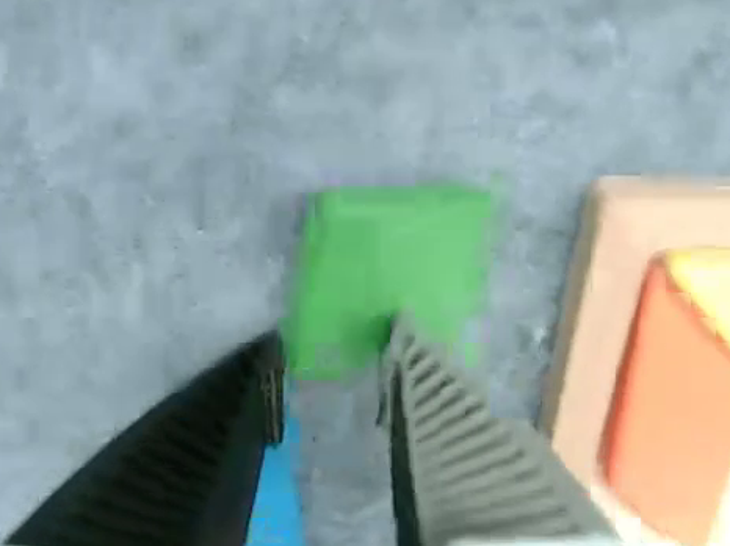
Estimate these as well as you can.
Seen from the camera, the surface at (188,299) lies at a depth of 130 mm.
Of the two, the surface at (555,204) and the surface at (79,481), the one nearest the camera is the surface at (79,481).
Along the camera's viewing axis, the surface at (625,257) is 121 mm out.
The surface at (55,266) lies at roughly 125 mm from the camera.
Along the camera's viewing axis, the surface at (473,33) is 106 mm out.
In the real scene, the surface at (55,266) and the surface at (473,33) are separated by 82 mm, point to point.
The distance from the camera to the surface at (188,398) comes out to 107 mm.
